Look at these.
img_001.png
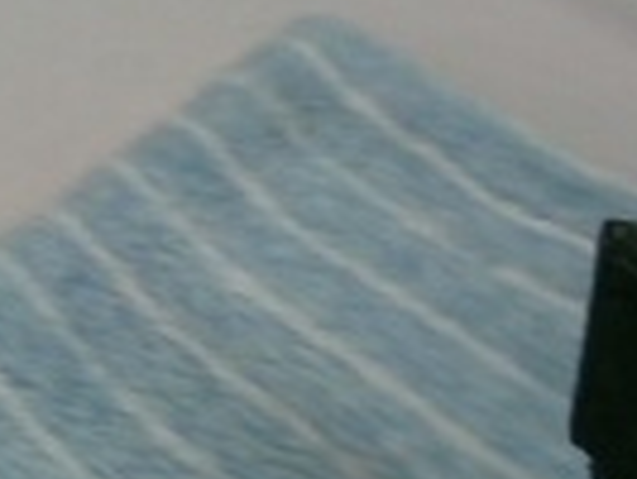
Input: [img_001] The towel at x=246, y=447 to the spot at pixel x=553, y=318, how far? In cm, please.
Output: Around 5.7 centimetres.
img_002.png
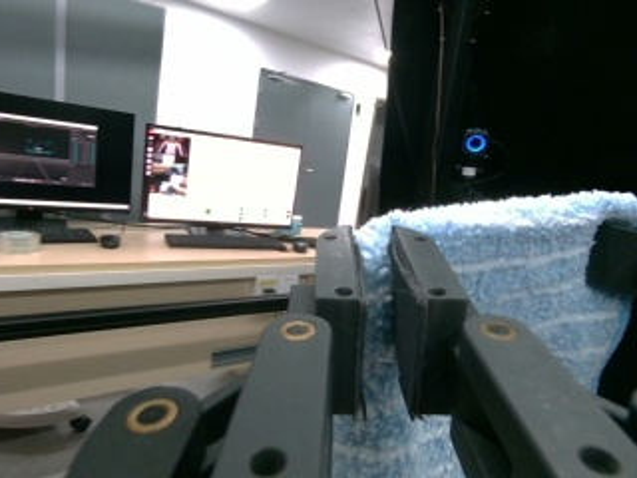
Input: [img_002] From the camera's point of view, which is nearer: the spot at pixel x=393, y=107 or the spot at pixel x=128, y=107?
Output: The spot at pixel x=393, y=107.
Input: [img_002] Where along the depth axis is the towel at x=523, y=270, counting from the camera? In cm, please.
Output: Around 15.1 centimetres.
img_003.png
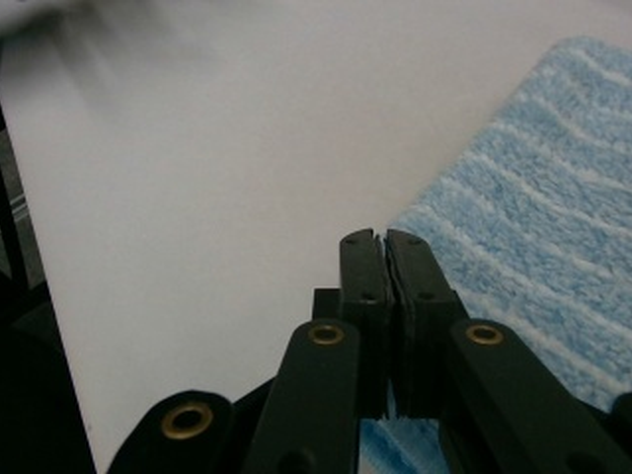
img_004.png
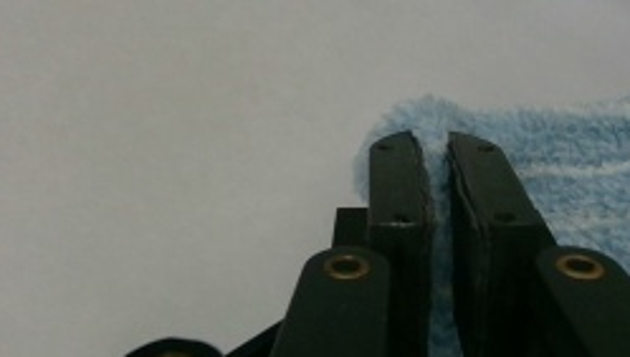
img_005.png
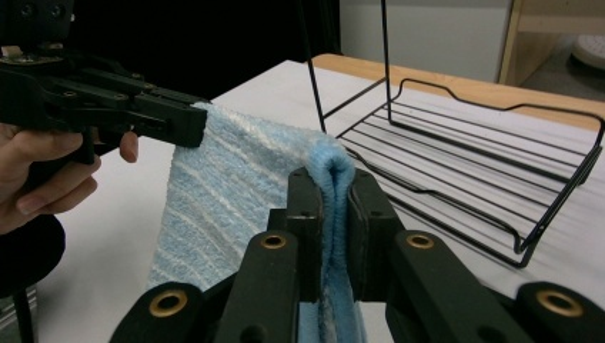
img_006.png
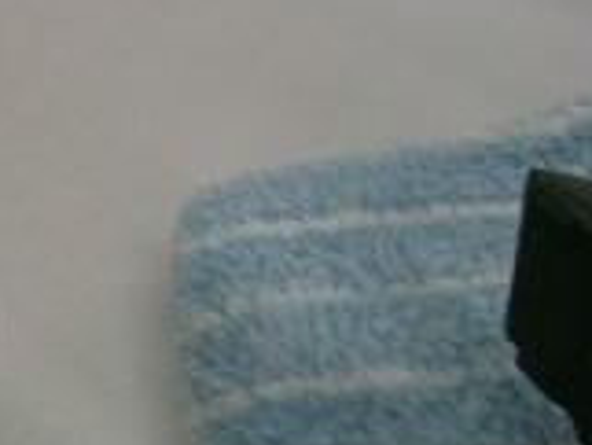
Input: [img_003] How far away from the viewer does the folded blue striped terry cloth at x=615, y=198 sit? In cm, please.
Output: Around 12.1 centimetres.
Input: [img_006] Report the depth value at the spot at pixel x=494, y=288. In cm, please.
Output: Around 12.9 centimetres.
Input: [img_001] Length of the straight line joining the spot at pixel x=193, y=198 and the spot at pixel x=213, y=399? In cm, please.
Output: Around 4.4 centimetres.
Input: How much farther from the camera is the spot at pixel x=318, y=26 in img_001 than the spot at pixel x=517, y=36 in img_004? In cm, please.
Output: 6.9 centimetres.
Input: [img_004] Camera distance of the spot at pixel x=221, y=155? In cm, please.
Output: Around 16.6 centimetres.
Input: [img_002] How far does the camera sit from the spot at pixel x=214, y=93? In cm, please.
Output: Around 392.7 centimetres.
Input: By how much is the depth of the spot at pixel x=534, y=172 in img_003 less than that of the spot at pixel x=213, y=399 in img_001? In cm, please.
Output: 4.4 centimetres.
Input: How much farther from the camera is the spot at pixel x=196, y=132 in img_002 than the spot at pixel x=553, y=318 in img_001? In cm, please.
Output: 141.0 centimetres.
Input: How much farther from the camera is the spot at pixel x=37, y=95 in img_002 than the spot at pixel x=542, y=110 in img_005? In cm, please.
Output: 117.8 centimetres.
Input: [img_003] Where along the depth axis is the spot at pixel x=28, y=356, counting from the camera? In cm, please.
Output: Around 25.4 centimetres.
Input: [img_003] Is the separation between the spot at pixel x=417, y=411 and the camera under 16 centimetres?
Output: Yep.
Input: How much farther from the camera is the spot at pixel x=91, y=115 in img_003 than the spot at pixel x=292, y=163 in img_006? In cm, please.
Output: 6.8 centimetres.
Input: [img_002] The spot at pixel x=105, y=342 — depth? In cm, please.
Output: Around 128.0 centimetres.
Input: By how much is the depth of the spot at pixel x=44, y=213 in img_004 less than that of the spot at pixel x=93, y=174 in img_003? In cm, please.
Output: 4.2 centimetres.
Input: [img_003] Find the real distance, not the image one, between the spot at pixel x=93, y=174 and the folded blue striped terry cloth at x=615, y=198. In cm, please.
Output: Around 21.4 centimetres.
